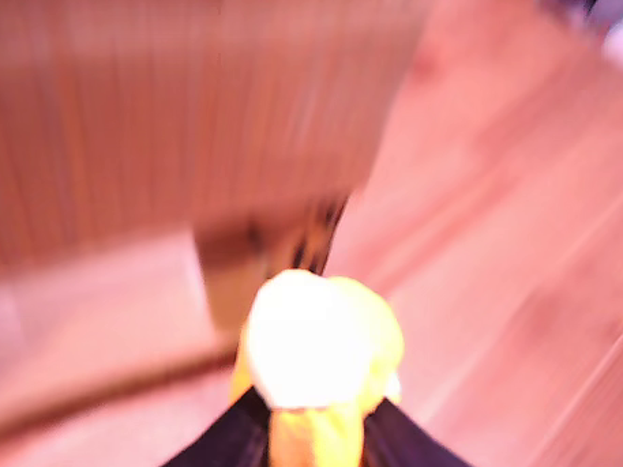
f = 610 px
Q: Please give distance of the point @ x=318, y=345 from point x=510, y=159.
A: Around 39.7 centimetres.
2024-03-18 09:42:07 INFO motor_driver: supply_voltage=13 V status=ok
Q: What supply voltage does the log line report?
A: The log line reports a supply voltage of 13 V.
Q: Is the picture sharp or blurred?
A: The picture is blurred.
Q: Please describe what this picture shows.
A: A blurry close view shows a glaring white and yellow object by dark gripper fingers, with brown wooden furniture and a pinkish-red plank floor behind it.
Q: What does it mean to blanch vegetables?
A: Boil them briefly, then cool them in ice water.
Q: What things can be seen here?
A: There is a piece of wooden furniture, a reddish wood-look floor, a bright white and yellow object, and dark gripper fingers.
